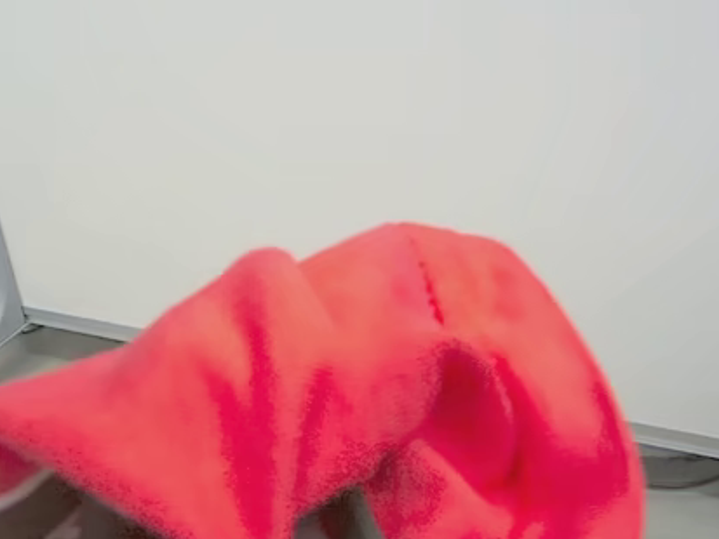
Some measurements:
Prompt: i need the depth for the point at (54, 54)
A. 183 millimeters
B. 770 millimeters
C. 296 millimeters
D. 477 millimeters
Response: B.

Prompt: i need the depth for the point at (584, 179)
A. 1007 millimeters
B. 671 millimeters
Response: B.

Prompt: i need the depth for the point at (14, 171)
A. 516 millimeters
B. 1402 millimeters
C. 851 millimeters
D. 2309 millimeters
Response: C.

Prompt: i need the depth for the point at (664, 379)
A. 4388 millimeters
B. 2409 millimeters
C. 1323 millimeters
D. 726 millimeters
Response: D.

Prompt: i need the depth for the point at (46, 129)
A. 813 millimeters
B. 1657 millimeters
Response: A.

